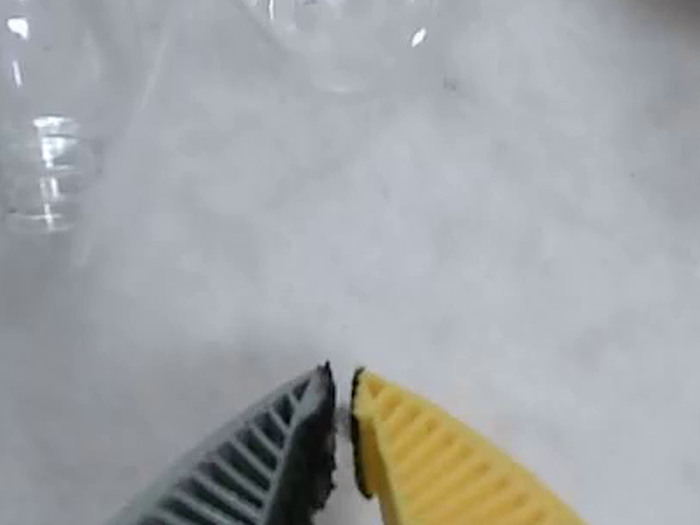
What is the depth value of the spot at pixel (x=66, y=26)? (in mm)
approx. 176 mm
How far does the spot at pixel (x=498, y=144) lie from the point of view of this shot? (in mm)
approx. 158 mm
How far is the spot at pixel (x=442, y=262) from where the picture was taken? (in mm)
approx. 156 mm
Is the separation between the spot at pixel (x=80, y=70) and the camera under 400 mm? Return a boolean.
true
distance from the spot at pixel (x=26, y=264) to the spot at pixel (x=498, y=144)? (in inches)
approx. 4.0 in
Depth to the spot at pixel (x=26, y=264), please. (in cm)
approx. 17.0 cm
